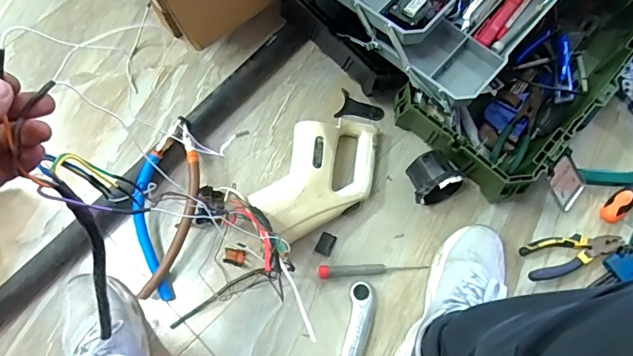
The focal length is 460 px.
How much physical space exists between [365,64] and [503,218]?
33.3cm

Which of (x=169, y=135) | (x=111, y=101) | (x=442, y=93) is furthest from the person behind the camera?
(x=111, y=101)

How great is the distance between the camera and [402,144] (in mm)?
781

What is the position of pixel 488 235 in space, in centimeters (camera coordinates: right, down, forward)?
(25.7, 8.6, 69.3)

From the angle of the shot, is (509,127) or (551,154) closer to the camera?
(551,154)

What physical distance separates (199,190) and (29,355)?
0.345 metres

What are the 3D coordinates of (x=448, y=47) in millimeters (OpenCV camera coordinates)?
(200, -197, 699)

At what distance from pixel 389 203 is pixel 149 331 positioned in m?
0.416

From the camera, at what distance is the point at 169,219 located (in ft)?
2.424

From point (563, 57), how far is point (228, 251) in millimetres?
626

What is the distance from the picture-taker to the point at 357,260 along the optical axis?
0.725 metres

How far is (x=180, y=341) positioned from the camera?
0.689m

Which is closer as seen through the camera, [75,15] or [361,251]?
[361,251]

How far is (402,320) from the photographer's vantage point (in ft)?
2.316

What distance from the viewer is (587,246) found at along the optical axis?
728 mm

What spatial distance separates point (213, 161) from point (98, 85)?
247 mm

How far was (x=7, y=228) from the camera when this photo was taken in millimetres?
731

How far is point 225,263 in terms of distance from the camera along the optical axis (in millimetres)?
712

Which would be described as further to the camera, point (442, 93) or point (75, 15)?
point (75, 15)

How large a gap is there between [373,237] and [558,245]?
0.291m

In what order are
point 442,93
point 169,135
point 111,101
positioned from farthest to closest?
point 111,101
point 169,135
point 442,93

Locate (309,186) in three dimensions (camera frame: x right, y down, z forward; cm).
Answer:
(-1.0, 1.3, 68.5)

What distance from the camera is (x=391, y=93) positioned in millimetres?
751
